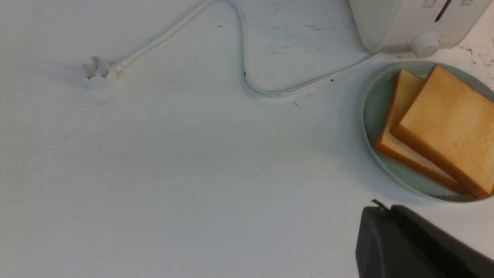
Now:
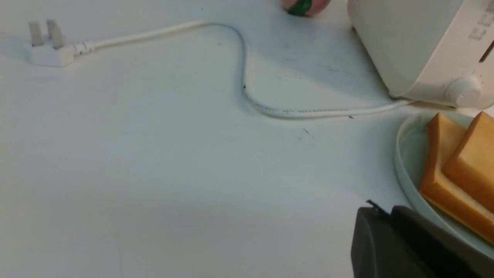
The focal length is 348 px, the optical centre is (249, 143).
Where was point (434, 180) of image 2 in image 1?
[381, 143]
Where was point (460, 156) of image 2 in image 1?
[401, 121]
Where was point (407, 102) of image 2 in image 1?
[383, 53]
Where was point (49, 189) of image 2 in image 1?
[136, 187]
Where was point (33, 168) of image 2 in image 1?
[123, 175]
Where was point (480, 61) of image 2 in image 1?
[435, 20]
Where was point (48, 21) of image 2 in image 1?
[93, 58]
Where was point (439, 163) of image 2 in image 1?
[389, 124]
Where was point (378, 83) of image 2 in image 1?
[359, 35]
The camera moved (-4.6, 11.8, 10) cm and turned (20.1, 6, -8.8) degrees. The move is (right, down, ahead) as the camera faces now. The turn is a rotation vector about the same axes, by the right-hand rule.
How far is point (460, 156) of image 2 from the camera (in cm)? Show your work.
In image 1: (401, 121)
Lens distortion: small
Without the rotation = (401, 121) rotated by (-20.1, -6, 8.8) degrees = (358, 266)
Parallax in y = 266 - 156 = 110 px
Pixels from centre = 266 - 143 = 123 px
Depth = (focal length * move down - pixels from centre * move ahead) / parallax = (348 * 11.8 - 123 * 10) / 110 = (4106.4 - 1230) / 110 = 2876.4 / 110 = 26.1 cm
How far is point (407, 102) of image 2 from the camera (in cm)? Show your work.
In image 1: (383, 53)
Lens distortion: small
Without the rotation = (383, 53) rotated by (-20.1, -6, 8.8) degrees = (343, 195)
Parallax in y = 195 - 102 = 93 px
Pixels from centre = 195 - 143 = 52 px
Depth = (focal length * move down - pixels from centre * move ahead) / parallax = (348 * 11.8 - 52 * 10) / 93 = (4106.4 - 520) / 93 = 3586.4 / 93 = 38.6 cm
